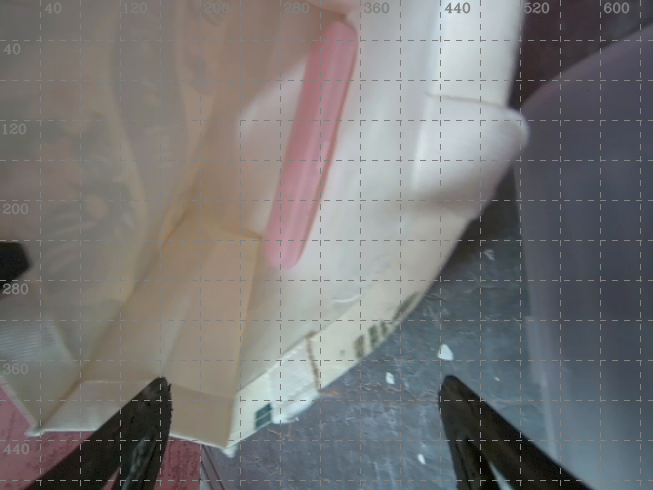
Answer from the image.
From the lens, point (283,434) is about 31.7 cm away.
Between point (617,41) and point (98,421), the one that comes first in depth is point (617,41).
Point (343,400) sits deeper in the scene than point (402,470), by 5.1 cm.
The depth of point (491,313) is 15.4 cm.
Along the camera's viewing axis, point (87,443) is 6.4 cm out.
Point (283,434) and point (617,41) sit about 38.3 cm from each other.
